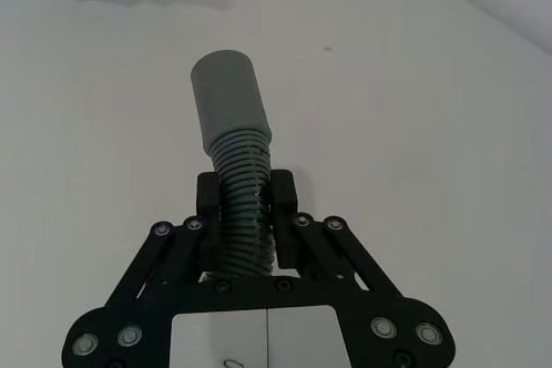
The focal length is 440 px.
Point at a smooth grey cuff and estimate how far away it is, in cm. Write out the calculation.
Pixel: (228, 104)
Edges: (196, 106), (259, 93)
Apparent size = sqrt((259 - 196)**2 + (106 - 93)**2) = 64 px
Actual size ~ 2.7 cm
Depth = focal length * actual size / apparent size = 440 * 2.7 / 64 = 18.6 cm
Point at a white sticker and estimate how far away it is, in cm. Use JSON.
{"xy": [265, 359], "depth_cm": 9.9}
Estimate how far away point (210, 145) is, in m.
0.177
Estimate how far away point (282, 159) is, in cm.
25.2
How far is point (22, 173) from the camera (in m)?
0.245
